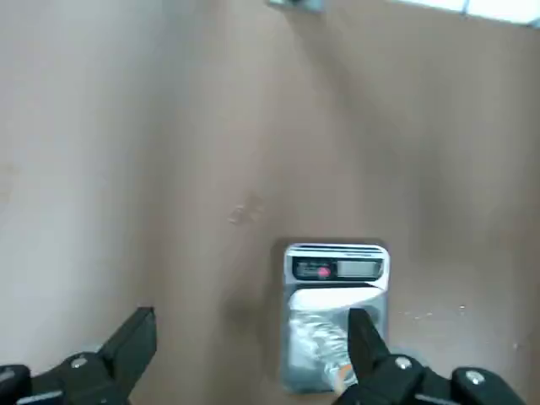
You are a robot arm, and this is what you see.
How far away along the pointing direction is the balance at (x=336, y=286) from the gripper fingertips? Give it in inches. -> 12 in.
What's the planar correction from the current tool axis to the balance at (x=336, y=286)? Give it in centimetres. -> 9 cm right, 10 cm down.
